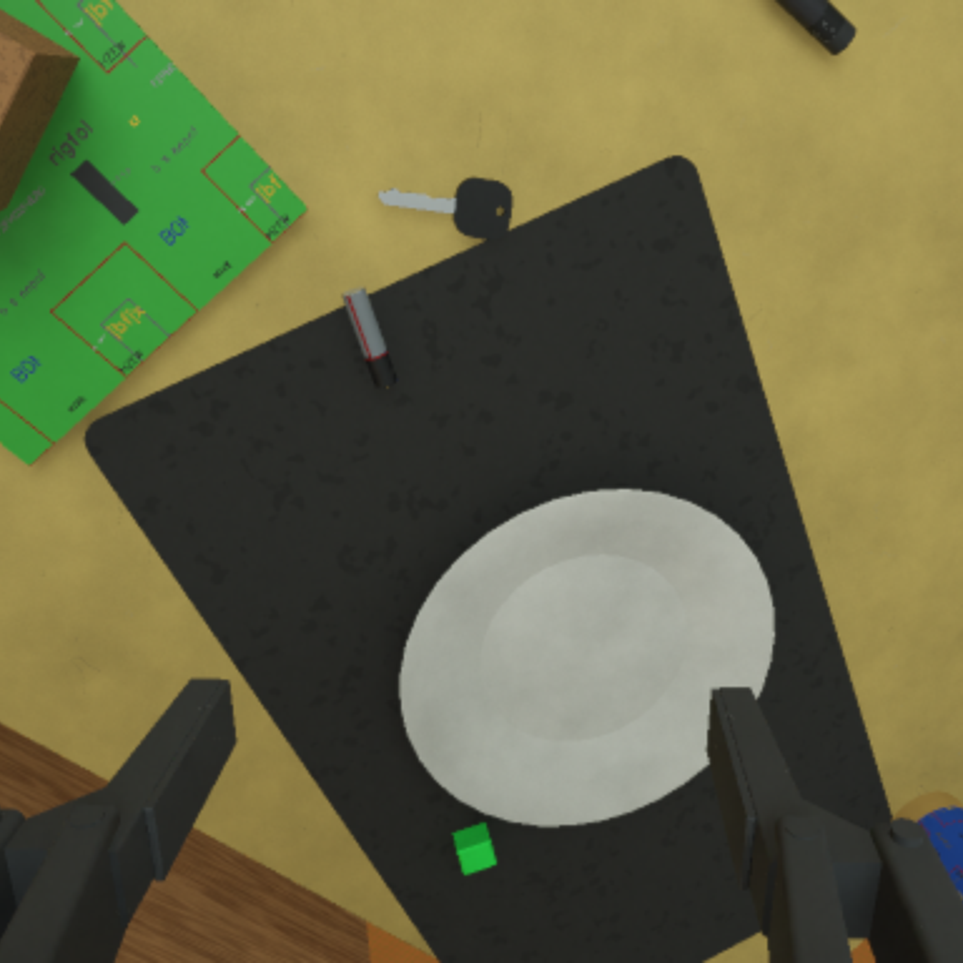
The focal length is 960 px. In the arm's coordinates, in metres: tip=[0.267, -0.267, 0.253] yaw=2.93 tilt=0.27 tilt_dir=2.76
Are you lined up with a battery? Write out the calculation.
Battery: pixel (369, 337)
Where the gripper would land: (358, 344)
Offset right in the picture ~ 0.005 m
Offset up in the picture ~ 0.006 m
Picture right, in the arm's axes = (cos(yaw), sin(yaw)) = (cos(2.93), sin(2.93)) = (-0.978, 0.210)
Picture up, in the arm's axes = (-sin(yaw), cos(yaw)) = (-0.210, -0.978)
Move = offset right * picture right + offset up * picture up = 0.005 * (-0.978, 0.210) + 0.006 * (-0.210, -0.978) = (-0.006, -0.005) m
Goal = tip + move = (0.267, -0.267) + (-0.006, -0.005) = (0.261, -0.272) m
Distance to move = sqrt((-0.006)**2 + (-0.005)**2) = 0.008 m
Lined up (within 0.02 m)? 0.008 < 0.02, so yes
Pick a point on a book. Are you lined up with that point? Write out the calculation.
Book: pixel (91, 239)
Where the gripper would land: (358, 344)
Offset right in the picture ~ -0.101 m
Offset up in the picture ~ 0.051 m
Picture right, in the arm's axes = (cos(yaw), sin(yaw)) = (cos(2.93), sin(2.93)) = (-0.978, 0.210)
Picture up, in the arm's axes = (-sin(yaw), cos(yaw)) = (-0.210, -0.978)
Move = offset right * picture right + offset up * picture up = -0.101 * (-0.978, 0.210) + 0.051 * (-0.210, -0.978) = (0.088, -0.071) m
Goal = tip + move = (0.267, -0.267) + (0.088, -0.071) = (0.355, -0.338) m
Distance to move = sqrt(0.088**2 + (-0.071)**2) = 0.113 m
Lined up (within 0.02 m)? 0.113 >= 0.02, so no
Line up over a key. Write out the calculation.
Key: pixel (465, 206)
Where the gripper would land: (358, 344)
Offset right in the picture ~ 0.050 m
Offset up in the picture ~ 0.060 m
Picture right, in the arm's axes = (cos(yaw), sin(yaw)) = (cos(2.93), sin(2.93)) = (-0.978, 0.210)
Picture up, in the arm's axes = (-sin(yaw), cos(yaw)) = (-0.210, -0.978)
Move = offset right * picture right + offset up * picture up = 0.050 * (-0.978, 0.210) + 0.060 * (-0.210, -0.978) = (-0.061, -0.048) m
Goal = tip + move = (0.267, -0.267) + (-0.061, -0.048) = (0.206, -0.315) m
Distance to move = sqrt((-0.061)**2 + (-0.048)**2) = 0.078 m
Already lined up (within 0.02 m)? 0.078 >= 0.02, so no
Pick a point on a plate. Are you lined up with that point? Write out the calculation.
Plate: pixel (583, 655)
Where the gripper would land: (358, 344)
Offset right in the picture ~ 0.109 m
Offset up in the picture ~ -0.177 m
Picture right, in the arm's axes = (cos(yaw), sin(yaw)) = (cos(2.93), sin(2.93)) = (-0.978, 0.210)
Picture up, in the arm's axes = (-sin(yaw), cos(yaw)) = (-0.210, -0.978)
Move = offset right * picture right + offset up * picture up = 0.109 * (-0.978, 0.210) + (-0.177) * (-0.210, -0.978) = (-0.069, 0.196) m
Goal = tip + move = (0.267, -0.267) + (-0.069, 0.196) = (0.198, -0.071) m
Distance to move = sqrt((-0.069)**2 + 0.196**2) = 0.208 m
Lined up (within 0.02 m)? 0.208 >= 0.02, so no
